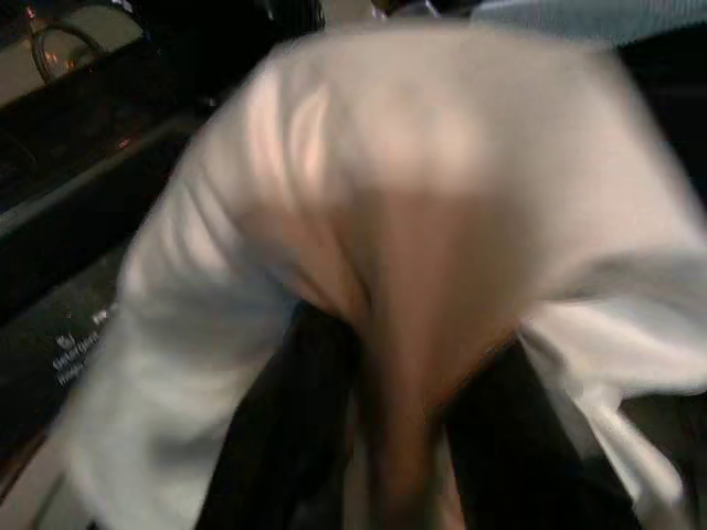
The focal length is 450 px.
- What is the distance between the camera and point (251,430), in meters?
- Approximately 0.063 m.
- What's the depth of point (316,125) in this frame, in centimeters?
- About 8.6 cm from the camera.
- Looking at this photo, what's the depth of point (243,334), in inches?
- That's 4.2 in.
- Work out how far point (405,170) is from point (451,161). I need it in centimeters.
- That's roughly 0.7 cm.
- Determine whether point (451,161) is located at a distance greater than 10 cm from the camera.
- no
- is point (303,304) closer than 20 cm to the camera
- yes
